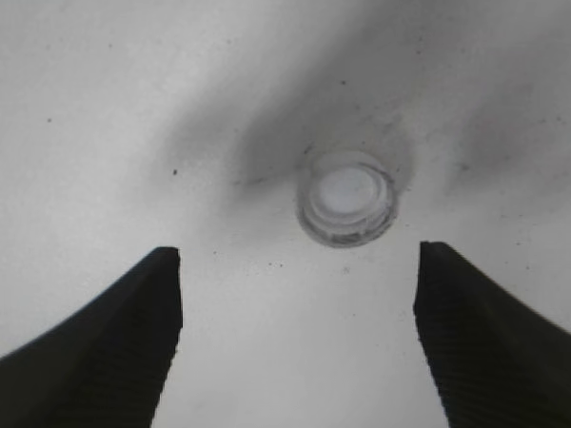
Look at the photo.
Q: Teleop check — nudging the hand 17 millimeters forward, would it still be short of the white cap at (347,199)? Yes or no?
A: yes
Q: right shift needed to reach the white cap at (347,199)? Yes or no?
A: yes
